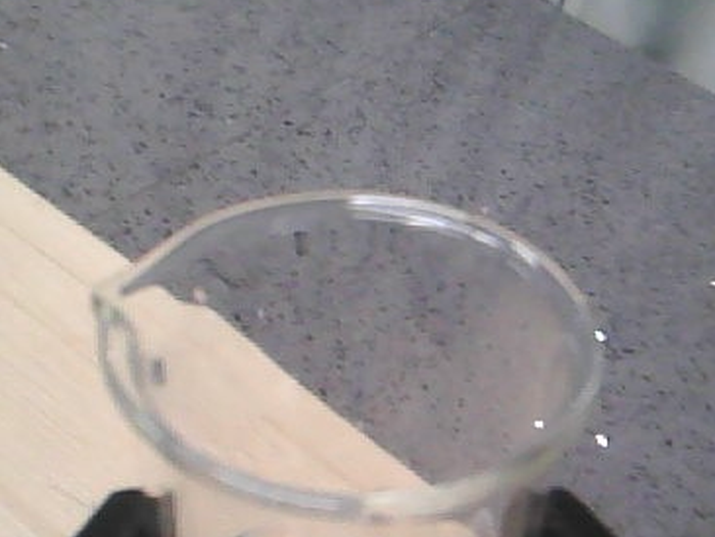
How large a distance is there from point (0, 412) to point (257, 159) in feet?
0.531

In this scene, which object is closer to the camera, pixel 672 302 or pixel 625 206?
pixel 672 302

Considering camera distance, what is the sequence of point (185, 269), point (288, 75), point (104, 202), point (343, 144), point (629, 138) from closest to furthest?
point (185, 269) < point (104, 202) < point (343, 144) < point (288, 75) < point (629, 138)

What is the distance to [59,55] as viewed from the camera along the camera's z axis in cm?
39.3

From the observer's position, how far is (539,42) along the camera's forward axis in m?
0.502

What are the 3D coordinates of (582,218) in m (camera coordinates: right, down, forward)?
(0.093, -0.021, 0.399)

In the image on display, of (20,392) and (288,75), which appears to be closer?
(20,392)

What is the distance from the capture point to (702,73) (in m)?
0.523

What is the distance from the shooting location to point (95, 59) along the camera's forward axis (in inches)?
15.59

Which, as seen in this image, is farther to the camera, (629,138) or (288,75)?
(629,138)

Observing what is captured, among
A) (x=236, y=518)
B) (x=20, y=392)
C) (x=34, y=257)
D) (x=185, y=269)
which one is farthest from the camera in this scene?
(x=34, y=257)

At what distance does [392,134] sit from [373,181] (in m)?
0.037

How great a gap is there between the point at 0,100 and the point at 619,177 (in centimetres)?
25.9

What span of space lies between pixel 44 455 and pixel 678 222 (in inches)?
11.23

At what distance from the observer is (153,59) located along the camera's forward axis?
40.6 cm

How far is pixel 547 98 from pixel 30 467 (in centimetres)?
31.3

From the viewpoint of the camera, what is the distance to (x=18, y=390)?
250 millimetres

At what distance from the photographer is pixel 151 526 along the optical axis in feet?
0.345

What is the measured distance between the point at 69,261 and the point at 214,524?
17.8 cm

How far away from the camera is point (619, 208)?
0.410 meters

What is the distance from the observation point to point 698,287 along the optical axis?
382 mm

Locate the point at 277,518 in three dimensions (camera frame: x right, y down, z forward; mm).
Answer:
(-11, 34, 129)

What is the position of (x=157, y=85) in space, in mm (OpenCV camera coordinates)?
(-82, -75, 394)
